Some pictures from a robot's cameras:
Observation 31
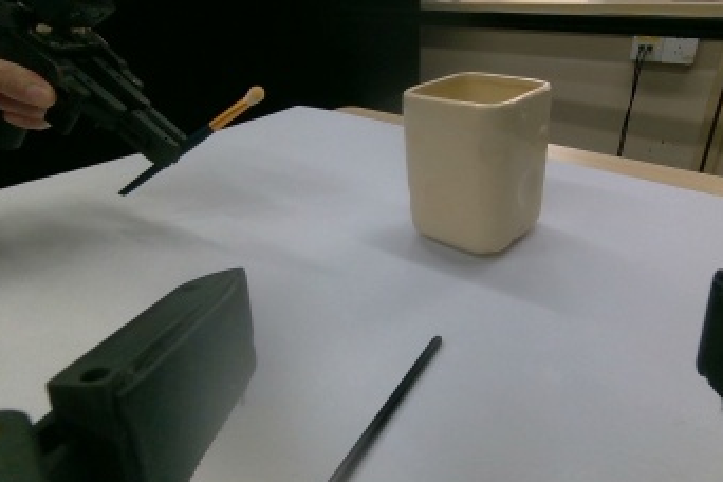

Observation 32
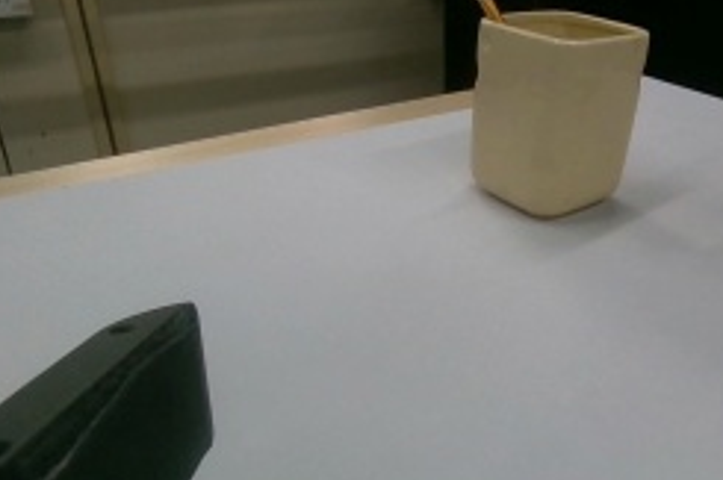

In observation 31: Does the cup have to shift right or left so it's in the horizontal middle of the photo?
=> left
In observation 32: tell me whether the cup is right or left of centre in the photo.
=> right
